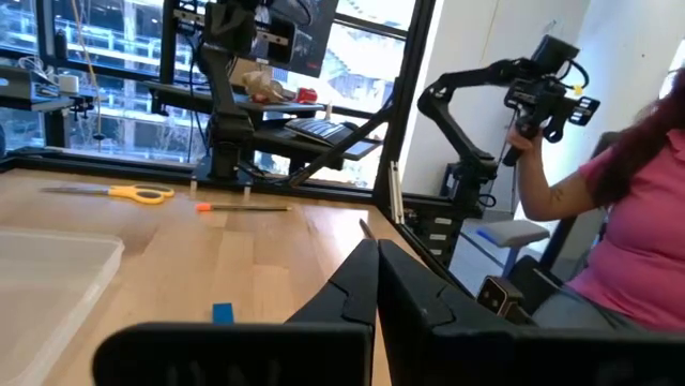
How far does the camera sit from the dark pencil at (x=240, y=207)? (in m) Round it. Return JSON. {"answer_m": 0.7}
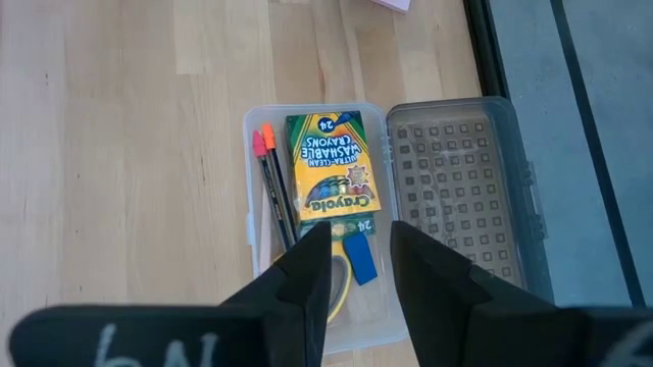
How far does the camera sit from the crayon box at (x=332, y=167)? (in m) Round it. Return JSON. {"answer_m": 0.3}
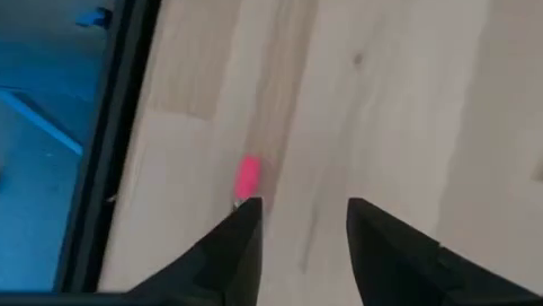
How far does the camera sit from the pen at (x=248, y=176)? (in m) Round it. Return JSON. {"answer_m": 0.2}
